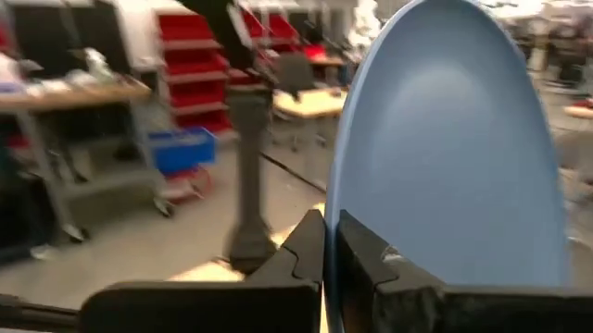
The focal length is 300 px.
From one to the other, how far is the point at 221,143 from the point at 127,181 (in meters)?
1.546

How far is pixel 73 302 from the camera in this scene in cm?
151.1

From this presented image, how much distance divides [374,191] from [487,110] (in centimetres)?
9.5

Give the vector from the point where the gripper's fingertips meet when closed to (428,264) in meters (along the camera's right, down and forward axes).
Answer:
(0.048, 0.025, 0.026)

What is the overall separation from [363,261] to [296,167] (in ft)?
9.158

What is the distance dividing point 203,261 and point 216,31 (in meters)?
1.631

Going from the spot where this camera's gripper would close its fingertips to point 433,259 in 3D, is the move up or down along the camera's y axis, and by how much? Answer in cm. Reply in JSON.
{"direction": "down", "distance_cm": 2.4}

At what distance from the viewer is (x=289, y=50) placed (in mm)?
3630

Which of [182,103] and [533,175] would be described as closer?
[533,175]

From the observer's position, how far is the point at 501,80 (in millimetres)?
171

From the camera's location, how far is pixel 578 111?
5.926 feet

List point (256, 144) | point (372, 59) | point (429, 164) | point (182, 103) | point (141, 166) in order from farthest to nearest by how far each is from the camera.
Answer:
point (182, 103), point (141, 166), point (256, 144), point (429, 164), point (372, 59)

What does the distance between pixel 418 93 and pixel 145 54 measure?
11.154ft

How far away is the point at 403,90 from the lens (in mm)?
137

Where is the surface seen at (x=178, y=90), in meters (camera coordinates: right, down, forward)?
(-1.156, -0.746, 2.866)

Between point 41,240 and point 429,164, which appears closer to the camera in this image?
point 429,164

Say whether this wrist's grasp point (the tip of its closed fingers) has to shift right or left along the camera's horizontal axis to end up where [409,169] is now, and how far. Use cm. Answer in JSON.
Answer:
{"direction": "right", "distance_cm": 3.9}

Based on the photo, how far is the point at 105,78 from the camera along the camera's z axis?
177.7cm

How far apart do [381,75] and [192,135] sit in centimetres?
235.6

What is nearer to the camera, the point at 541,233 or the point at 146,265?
the point at 541,233

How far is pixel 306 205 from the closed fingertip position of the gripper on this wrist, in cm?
220.1

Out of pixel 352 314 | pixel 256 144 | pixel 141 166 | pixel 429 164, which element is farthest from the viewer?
pixel 141 166

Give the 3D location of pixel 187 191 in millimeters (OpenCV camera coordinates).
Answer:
(-887, 187, 2389)

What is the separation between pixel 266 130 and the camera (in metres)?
0.516

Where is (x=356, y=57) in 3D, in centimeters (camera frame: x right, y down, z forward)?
(60.2, -114.7, 311.1)

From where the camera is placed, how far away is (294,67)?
10.266 feet

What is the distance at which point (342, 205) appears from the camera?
112mm
